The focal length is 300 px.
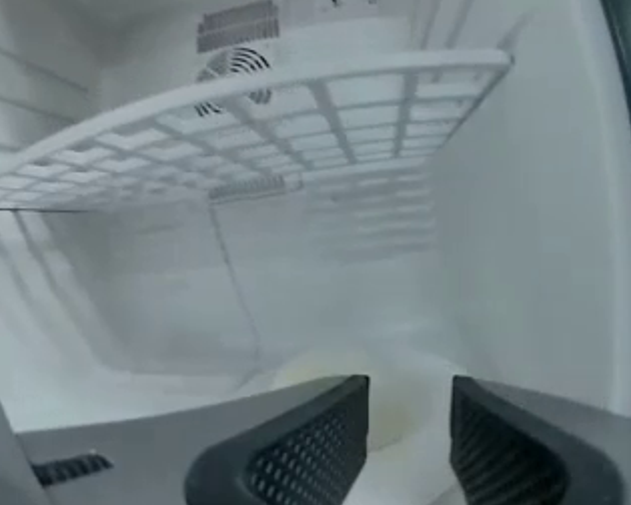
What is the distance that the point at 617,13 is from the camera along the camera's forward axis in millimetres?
35

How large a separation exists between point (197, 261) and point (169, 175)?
0.11 m

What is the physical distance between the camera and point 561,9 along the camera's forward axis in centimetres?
4.8

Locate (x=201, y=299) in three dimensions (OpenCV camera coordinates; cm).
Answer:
(-11.4, 4.6, 30.8)

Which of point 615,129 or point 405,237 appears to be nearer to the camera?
point 615,129

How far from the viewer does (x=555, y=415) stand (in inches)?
2.37

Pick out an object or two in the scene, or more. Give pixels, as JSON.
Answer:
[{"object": "wire shelf", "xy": [251, 135]}, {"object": "plate", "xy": [395, 475]}]

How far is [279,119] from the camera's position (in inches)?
4.96

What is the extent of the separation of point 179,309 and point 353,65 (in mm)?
293

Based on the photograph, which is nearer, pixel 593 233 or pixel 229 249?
pixel 593 233

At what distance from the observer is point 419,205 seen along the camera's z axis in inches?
9.95

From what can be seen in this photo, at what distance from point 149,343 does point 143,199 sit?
149 mm

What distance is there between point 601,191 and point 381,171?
0.21 metres

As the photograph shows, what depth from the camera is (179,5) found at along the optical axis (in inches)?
10.97

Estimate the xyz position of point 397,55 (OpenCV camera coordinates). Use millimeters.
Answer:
(25, -68, 89)

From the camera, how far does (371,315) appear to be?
0.898 feet

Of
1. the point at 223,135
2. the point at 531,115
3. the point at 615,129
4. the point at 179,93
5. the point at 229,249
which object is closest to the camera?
the point at 615,129

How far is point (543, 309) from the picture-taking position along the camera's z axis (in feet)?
0.28
